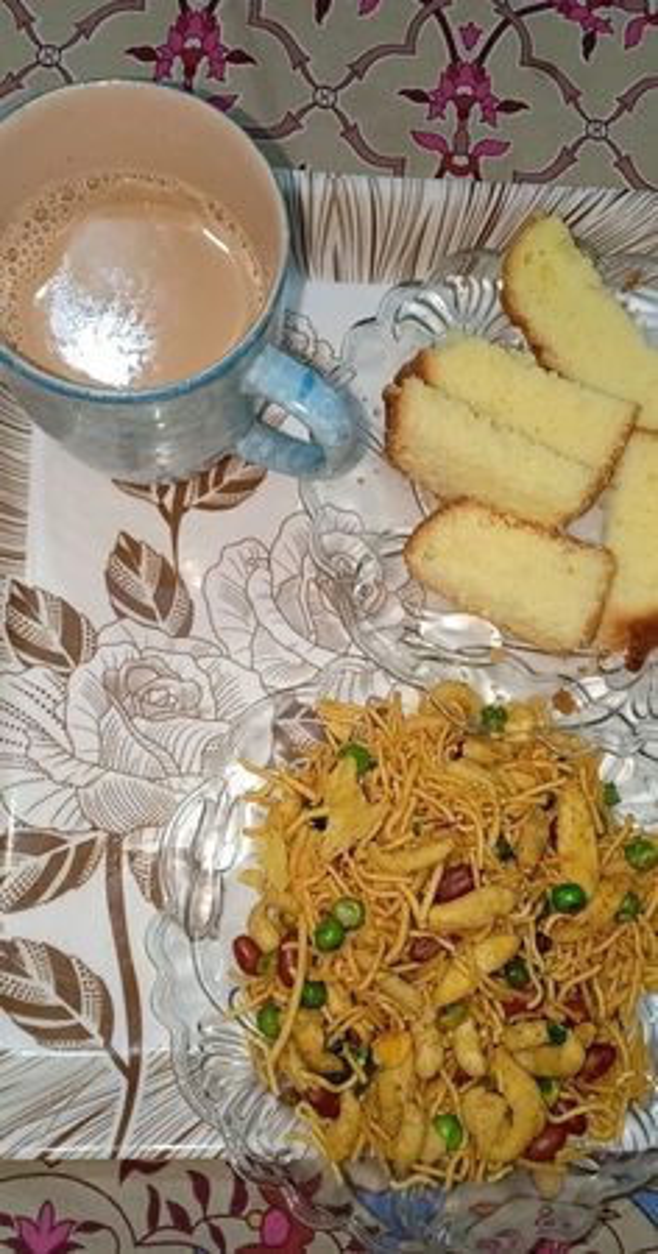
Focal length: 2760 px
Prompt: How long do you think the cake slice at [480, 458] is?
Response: roughly 6.7 centimetres

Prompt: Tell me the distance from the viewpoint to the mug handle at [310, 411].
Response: roughly 78.1 centimetres

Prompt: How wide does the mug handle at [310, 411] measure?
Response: roughly 3.4 centimetres

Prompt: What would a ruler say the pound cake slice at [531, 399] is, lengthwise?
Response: roughly 6.9 centimetres

